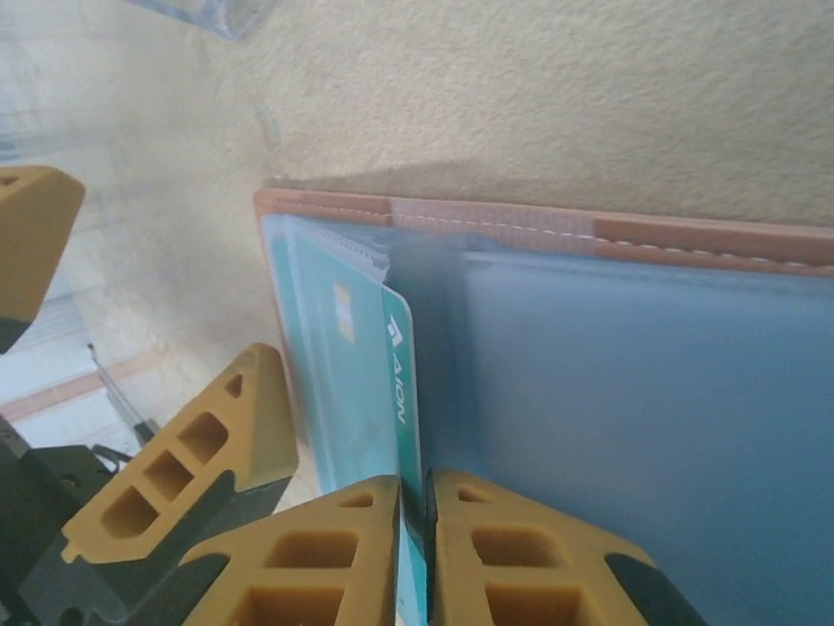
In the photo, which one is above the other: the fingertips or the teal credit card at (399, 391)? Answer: the teal credit card at (399, 391)
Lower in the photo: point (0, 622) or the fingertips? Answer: point (0, 622)
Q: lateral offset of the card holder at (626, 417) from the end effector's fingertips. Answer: 3.1 cm to the right
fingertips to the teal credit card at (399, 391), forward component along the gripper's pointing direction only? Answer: approx. 0.8 cm
